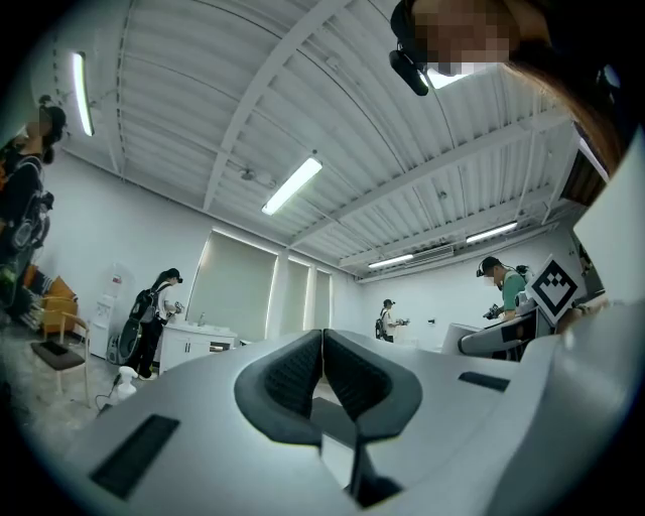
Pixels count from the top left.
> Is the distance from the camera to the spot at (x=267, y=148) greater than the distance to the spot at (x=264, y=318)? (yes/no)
no
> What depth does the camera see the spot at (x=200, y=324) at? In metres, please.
In camera coordinates, the spot at (x=200, y=324) has a depth of 2.19 meters.
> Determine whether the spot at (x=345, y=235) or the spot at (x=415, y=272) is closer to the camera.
Of the spot at (x=415, y=272) and the spot at (x=345, y=235), the one nearer the lens is the spot at (x=345, y=235).
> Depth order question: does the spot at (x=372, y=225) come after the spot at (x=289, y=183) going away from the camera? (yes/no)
yes
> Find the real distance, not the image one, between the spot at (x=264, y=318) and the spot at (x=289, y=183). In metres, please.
Measured point to point, the spot at (x=264, y=318) and the spot at (x=289, y=183) are 3.04 meters apart.
